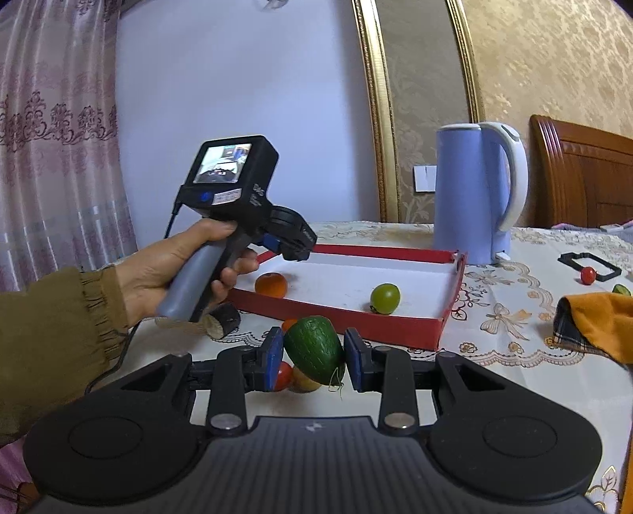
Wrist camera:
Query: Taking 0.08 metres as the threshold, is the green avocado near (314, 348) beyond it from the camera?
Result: Yes.
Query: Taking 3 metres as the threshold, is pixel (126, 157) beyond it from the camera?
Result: No.
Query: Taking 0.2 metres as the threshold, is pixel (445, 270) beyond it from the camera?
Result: Yes.
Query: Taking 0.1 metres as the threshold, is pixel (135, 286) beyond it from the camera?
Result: Yes.
